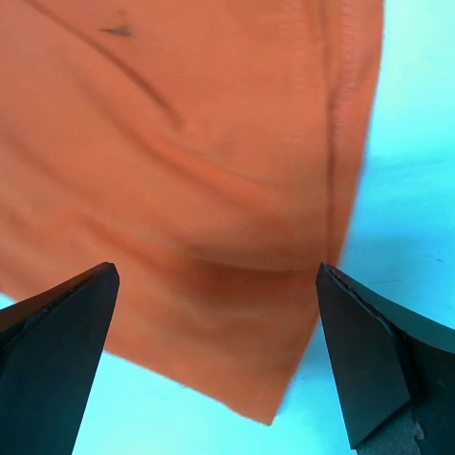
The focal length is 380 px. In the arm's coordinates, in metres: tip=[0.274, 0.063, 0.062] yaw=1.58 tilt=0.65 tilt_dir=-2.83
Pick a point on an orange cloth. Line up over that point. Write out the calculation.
Orange cloth: pixel (171, 139)
Going straight down, the gripper lands at: (242, 237)
Offset right in the image ~ -0.038 m
Offset up in the image ~ 0.050 m
Image right, in the arm's axes = (cos(yaw), sin(yaw)) = (cos(1.58), sin(1.58)) = (-0.009, 1.000)
Image up, in the arm's axes = (-sin(yaw), cos(yaw)) = (-1.000, -0.009)
Move = offset right * image right + offset up * image up = -0.038 * (-0.009, 1.000) + 0.050 * (-1.000, -0.009) = (-0.050, -0.038) m
Goal = tip + move = (0.274, 0.063) + (-0.050, -0.038) = (0.224, 0.025) m
Distance to move = sqrt((-0.050)**2 + (-0.038)**2) = 0.063 m
Lined up before the move (within 0.02 m)? 0.063 >= 0.02, so no
